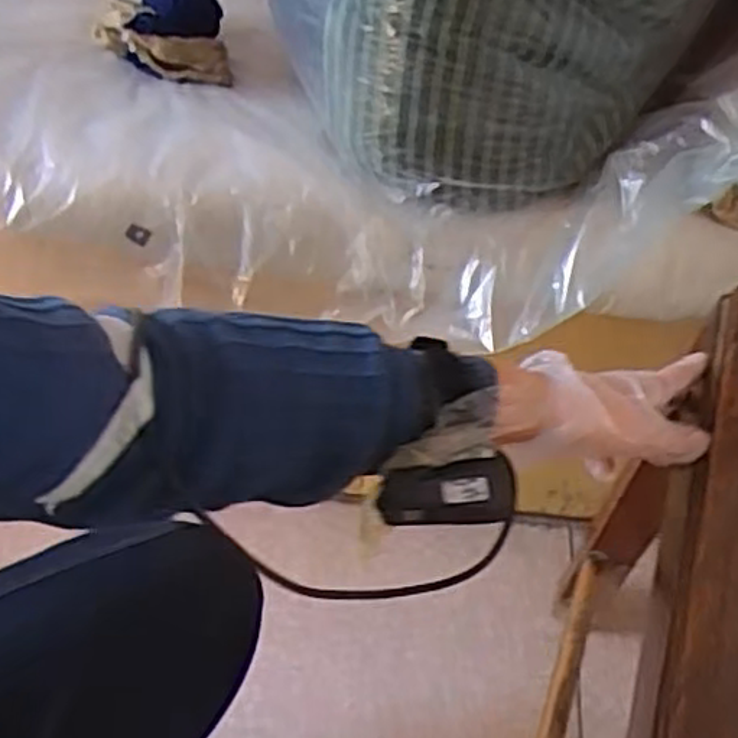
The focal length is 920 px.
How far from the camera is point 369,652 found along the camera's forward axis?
3.063 ft

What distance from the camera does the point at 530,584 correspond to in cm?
100.9

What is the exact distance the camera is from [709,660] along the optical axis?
0.464 meters

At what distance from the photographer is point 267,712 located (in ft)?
2.918

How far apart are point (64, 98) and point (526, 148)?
0.380 metres

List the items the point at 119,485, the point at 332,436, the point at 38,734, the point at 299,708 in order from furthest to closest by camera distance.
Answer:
the point at 299,708 → the point at 38,734 → the point at 332,436 → the point at 119,485

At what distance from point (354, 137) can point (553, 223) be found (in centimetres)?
16.4

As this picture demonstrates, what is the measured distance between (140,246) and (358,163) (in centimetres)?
17.7

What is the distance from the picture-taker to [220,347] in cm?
44.3

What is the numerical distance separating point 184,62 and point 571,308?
0.378 metres

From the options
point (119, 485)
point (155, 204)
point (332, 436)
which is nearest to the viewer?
point (119, 485)

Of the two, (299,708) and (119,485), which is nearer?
(119,485)

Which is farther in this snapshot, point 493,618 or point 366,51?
point 493,618

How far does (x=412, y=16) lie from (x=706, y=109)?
22.0 cm

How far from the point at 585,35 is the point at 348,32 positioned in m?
0.163

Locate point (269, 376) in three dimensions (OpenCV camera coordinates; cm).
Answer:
(-4.9, 0.4, 45.2)

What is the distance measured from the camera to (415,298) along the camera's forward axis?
0.719m

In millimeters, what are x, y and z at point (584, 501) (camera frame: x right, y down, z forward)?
(233, 144, 991)

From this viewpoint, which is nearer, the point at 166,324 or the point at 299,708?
the point at 166,324

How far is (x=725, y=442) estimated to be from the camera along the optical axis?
0.552 meters

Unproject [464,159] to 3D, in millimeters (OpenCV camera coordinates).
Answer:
(67, -148, 652)

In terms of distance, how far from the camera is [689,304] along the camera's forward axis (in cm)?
70.7

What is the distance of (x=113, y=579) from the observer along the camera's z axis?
0.656m
